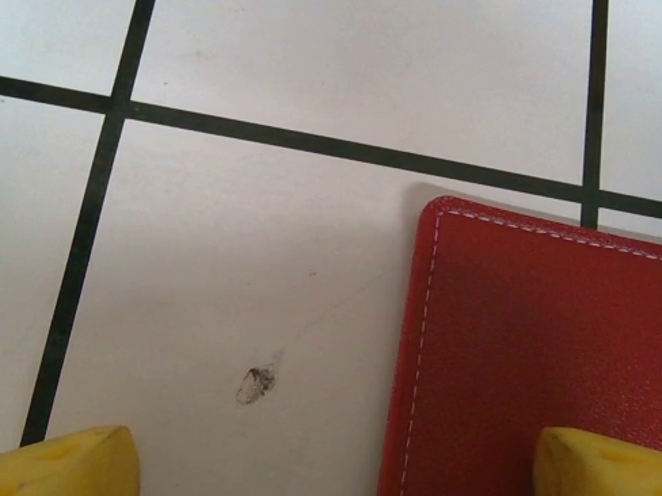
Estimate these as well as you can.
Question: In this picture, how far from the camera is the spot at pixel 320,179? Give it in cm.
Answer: approx. 10.9 cm

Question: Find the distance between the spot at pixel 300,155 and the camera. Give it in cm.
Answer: approx. 10.9 cm

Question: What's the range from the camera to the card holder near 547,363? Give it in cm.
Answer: approx. 10.0 cm

